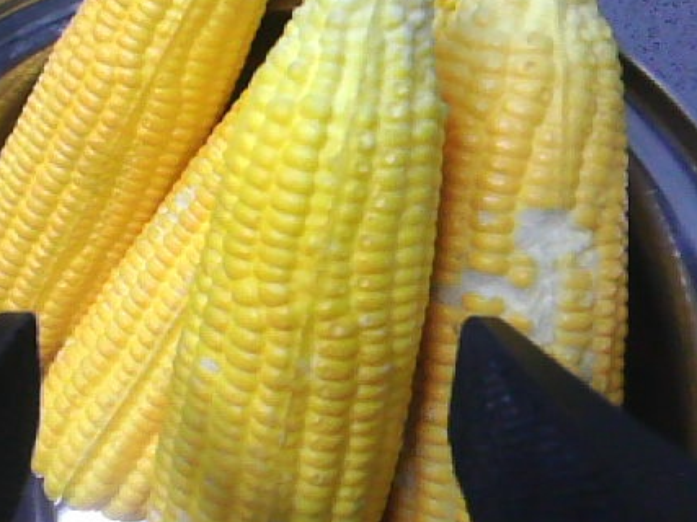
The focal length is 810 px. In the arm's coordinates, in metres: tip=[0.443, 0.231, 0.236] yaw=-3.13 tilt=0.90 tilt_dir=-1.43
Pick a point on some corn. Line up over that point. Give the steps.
Corn: pixel (302, 318)
Spot straight below the gripper: (280, 432)
Offset right in the picture ~ 0.005 m
Offset up in the picture ~ 0.017 m
Picture right, in the arm's axes = (cos(yaw), sin(yaw)) = (cos(-3.13), sin(-3.13)) = (-1.000, -0.012)
Picture up, in the arm's axes = (-sin(yaw), cos(yaw)) = (0.012, -1.000)
Move = offset right * picture right + offset up * picture up = 0.005 * (-1.000, -0.012) + 0.017 * (0.012, -1.000) = (-0.005, -0.017) m
New position = tip + move = (0.443, 0.231) + (-0.005, -0.017) = (0.438, 0.214) m
Distance to move = sqrt((-0.005)**2 + (-0.017)**2) = 0.018 m
Lined up before moving (within 0.02 m)? 0.018 < 0.02, so yes
